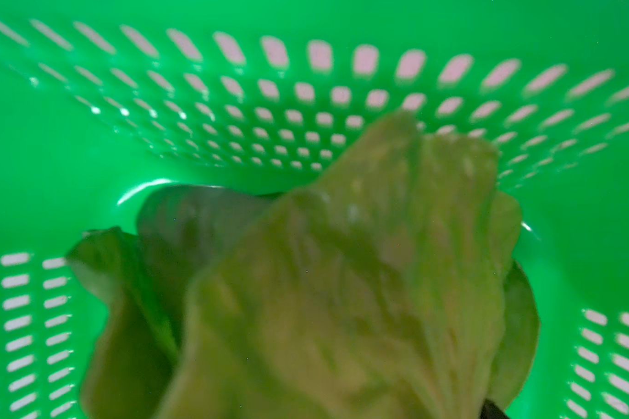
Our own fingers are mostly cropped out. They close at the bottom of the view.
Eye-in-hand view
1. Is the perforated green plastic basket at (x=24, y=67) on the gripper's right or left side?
I'd say left.
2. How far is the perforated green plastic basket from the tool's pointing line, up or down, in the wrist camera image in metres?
0.089 meters up.
